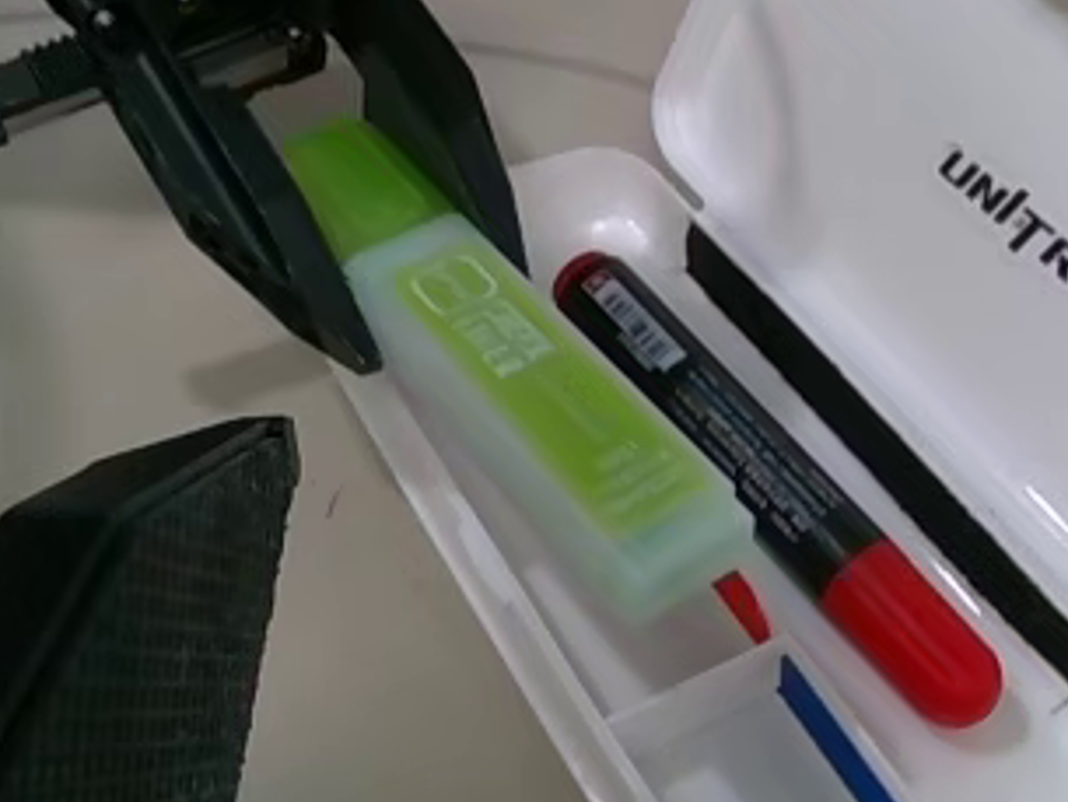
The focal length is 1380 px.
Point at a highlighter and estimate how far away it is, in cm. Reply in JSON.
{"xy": [519, 386], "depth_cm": 22.0}
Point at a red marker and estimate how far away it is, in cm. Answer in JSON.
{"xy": [761, 471], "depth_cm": 25.0}
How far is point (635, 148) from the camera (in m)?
0.349
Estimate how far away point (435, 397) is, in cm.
22.9
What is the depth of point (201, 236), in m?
0.234
